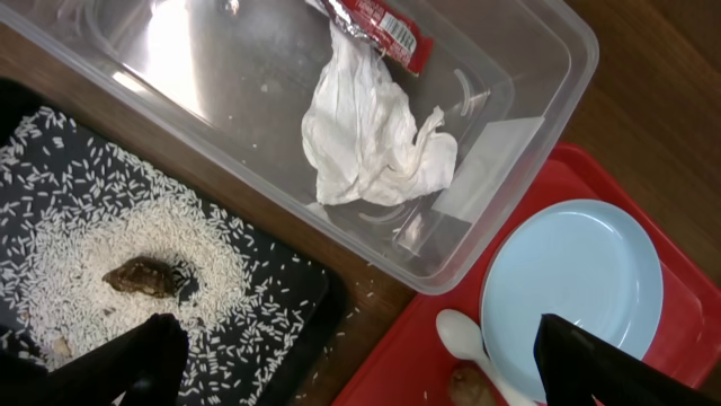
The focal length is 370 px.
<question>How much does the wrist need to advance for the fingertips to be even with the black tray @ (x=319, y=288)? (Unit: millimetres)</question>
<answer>166 millimetres</answer>
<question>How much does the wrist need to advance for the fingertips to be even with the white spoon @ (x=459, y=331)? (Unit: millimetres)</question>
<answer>165 millimetres</answer>
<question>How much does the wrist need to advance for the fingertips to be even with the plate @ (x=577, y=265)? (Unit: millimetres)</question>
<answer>208 millimetres</answer>
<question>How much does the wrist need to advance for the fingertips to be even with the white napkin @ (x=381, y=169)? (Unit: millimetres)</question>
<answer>183 millimetres</answer>
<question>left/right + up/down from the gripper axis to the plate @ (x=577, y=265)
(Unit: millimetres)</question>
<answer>202 millimetres right / 128 millimetres down</answer>
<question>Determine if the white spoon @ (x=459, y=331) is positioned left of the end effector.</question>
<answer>Nope</answer>
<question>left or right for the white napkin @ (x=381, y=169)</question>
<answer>Right</answer>
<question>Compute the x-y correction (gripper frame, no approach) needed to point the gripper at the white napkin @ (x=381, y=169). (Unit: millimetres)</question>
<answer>15 millimetres right / 24 millimetres down</answer>
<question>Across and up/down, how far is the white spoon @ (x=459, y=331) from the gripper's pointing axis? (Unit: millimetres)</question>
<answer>86 millimetres right / 166 millimetres down</answer>
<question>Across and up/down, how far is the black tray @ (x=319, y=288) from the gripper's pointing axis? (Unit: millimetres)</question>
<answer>33 millimetres left / 120 millimetres down</answer>
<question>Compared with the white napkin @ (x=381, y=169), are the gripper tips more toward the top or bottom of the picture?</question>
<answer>Bottom</answer>
